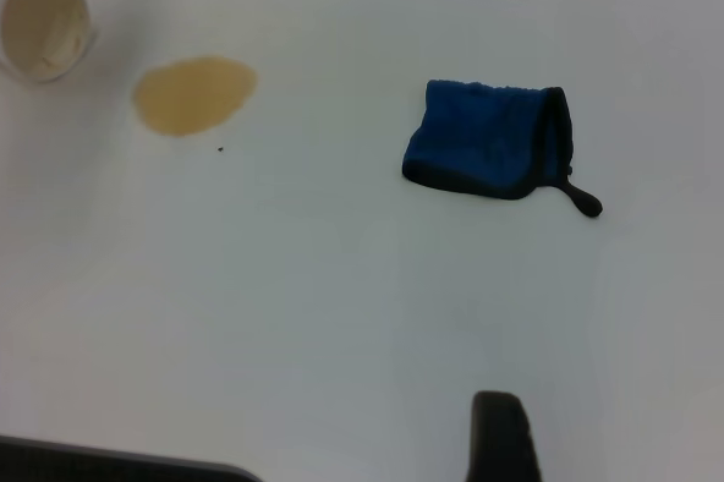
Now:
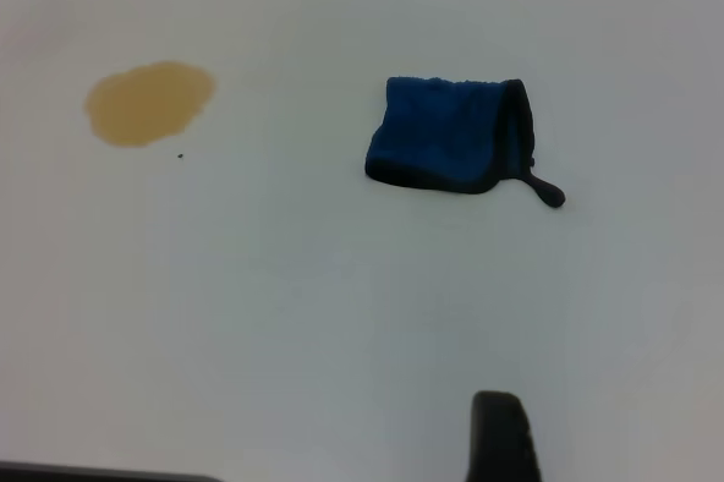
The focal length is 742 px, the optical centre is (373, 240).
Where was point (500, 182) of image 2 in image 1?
[537, 189]
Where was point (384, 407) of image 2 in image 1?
[411, 408]
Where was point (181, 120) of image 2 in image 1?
[223, 114]
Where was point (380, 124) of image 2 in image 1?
[419, 126]
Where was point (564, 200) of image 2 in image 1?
[601, 210]
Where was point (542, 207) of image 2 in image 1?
[578, 215]
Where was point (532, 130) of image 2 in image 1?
[571, 138]
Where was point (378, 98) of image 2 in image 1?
[417, 100]
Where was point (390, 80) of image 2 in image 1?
[430, 82]
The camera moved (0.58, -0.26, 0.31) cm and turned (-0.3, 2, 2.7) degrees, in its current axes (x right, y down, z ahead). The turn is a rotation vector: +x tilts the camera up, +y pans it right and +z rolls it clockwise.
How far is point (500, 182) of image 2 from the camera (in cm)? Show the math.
Same point in image 1: (537, 189)
Lens distortion: small
Corrected for the turn = (537, 189) rotated by (0.3, -2, -2.7) degrees = (507, 178)
Disparity in x = 507 − 500 = 7 px, too small to triangulate
Depth ≈ 57.8 cm
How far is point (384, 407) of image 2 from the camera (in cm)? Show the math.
Same point in image 1: (411, 408)
Lens distortion: small
Corrected for the turn = (411, 408) rotated by (0.3, -2, -2.7) degrees = (393, 402)
Disparity in x = 393 − 384 = 9 px, too small to triangulate
Depth ≈ 48.0 cm
